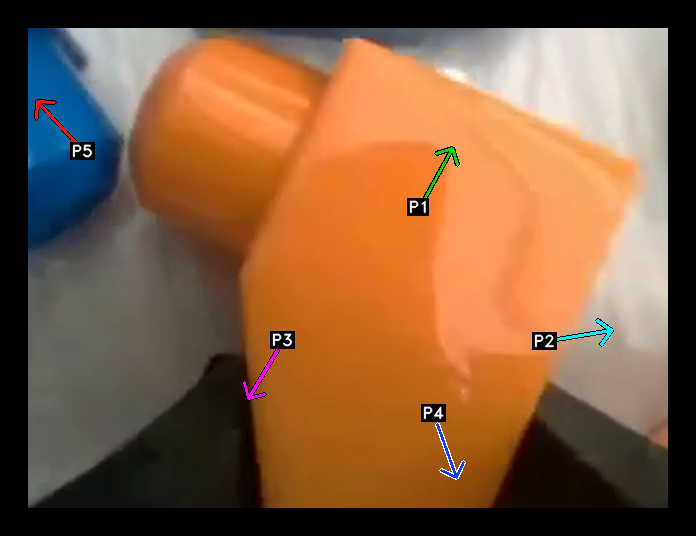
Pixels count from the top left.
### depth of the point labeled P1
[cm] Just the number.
7

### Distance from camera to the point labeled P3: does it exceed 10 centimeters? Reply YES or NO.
NO

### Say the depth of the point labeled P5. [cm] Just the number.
8

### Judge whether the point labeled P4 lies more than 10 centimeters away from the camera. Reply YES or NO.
NO

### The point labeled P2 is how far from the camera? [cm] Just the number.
12

